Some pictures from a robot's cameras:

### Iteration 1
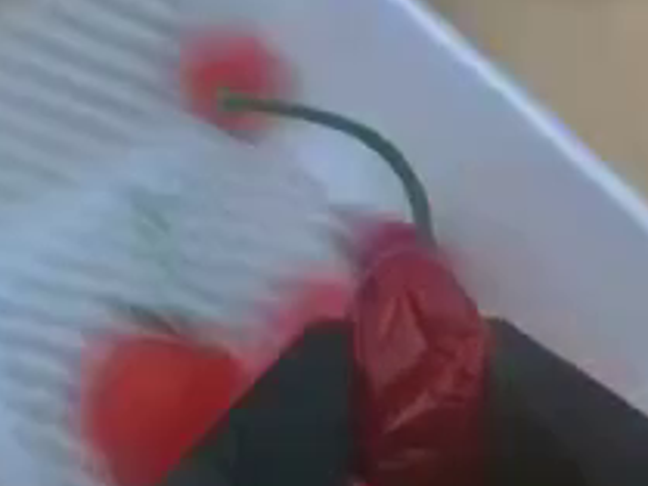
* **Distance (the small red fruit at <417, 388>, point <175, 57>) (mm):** 233
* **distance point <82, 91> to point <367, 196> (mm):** 101
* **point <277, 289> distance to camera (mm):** 267
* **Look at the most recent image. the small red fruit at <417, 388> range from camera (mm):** 93

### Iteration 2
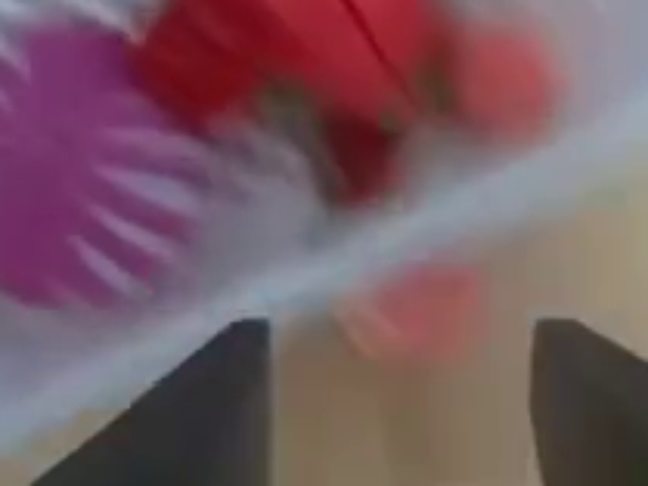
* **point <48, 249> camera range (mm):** 193
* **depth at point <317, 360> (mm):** 217

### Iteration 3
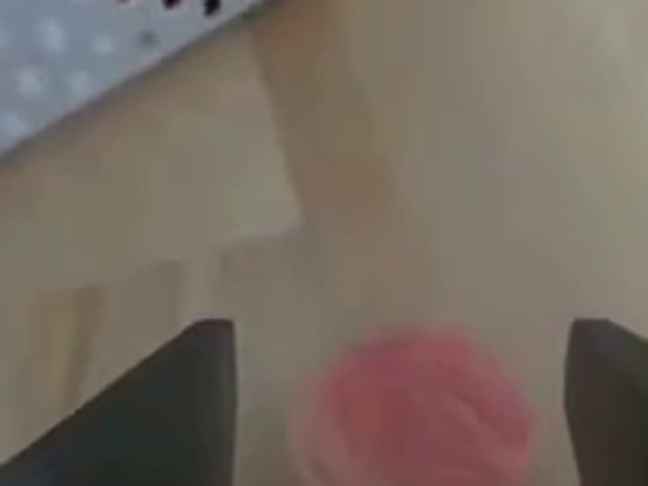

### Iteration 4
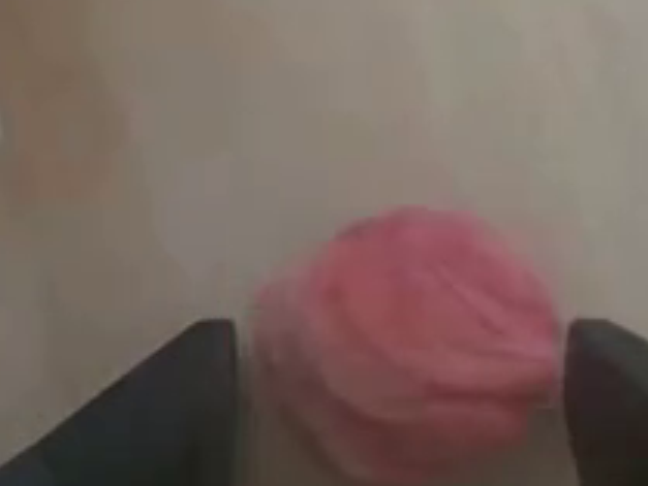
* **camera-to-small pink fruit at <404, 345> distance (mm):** 109

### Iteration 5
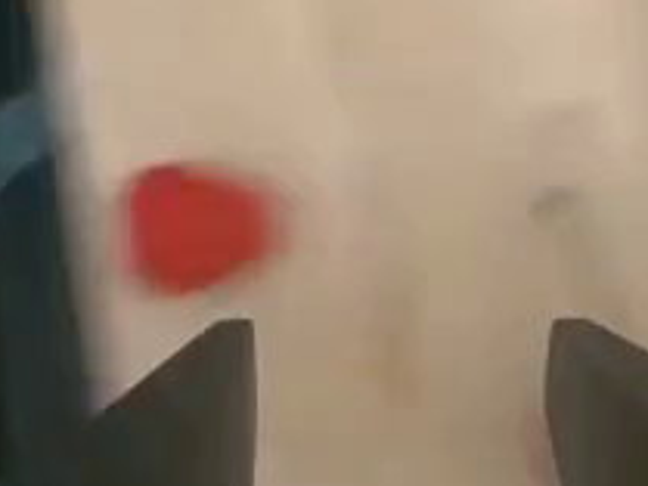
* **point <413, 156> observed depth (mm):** 174
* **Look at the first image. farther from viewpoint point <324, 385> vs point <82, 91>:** point <82, 91>
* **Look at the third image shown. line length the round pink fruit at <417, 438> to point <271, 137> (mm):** 50
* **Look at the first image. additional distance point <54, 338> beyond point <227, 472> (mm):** 202
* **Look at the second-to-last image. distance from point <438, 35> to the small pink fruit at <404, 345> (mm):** 42
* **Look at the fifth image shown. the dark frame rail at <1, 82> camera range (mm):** 189
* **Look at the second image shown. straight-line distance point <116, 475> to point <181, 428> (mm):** 9
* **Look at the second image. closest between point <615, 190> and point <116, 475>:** point <116, 475>
